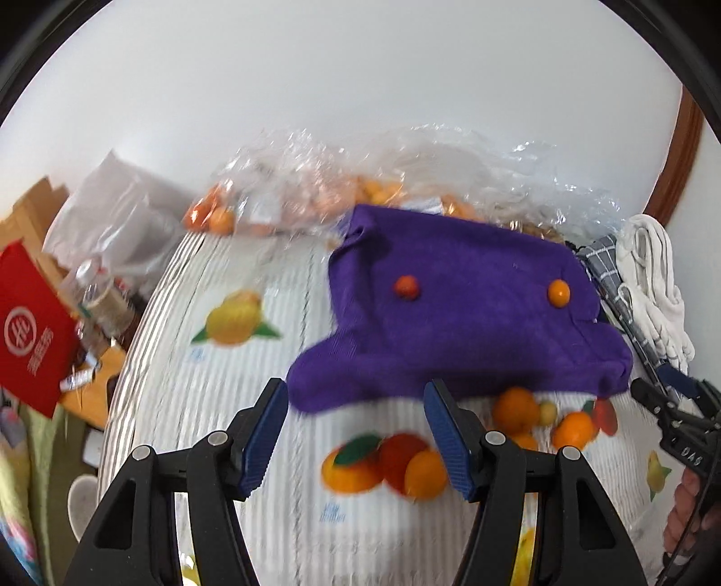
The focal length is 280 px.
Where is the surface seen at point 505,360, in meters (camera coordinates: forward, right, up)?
(0.235, 0.143, -0.045)

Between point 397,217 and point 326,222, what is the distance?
8.6 centimetres

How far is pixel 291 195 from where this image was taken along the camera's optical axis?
11.50 inches

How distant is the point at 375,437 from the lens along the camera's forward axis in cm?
19.1

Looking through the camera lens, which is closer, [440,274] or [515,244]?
[440,274]

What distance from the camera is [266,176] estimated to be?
0.927 ft

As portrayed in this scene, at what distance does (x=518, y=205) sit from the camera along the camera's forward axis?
1.068ft

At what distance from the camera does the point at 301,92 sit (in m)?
0.293

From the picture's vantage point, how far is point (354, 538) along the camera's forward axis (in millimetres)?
142

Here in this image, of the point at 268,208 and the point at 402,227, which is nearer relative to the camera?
the point at 268,208

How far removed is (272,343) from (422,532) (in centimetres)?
19.5

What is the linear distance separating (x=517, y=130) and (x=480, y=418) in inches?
16.34

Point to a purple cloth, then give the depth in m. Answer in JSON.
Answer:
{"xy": [469, 325], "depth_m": 0.256}

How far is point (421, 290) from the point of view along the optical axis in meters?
0.279

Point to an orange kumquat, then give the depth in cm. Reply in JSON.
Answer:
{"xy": [559, 293], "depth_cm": 27.2}

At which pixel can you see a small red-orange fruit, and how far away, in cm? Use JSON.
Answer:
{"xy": [407, 286], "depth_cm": 25.7}

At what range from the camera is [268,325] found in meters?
0.243

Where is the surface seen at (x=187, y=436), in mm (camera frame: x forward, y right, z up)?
(172, -132, -97)

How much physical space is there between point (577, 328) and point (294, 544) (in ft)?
1.217

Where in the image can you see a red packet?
(32, 334)

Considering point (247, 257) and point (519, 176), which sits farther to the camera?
point (519, 176)

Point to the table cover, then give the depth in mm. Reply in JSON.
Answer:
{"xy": [253, 361], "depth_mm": 220}
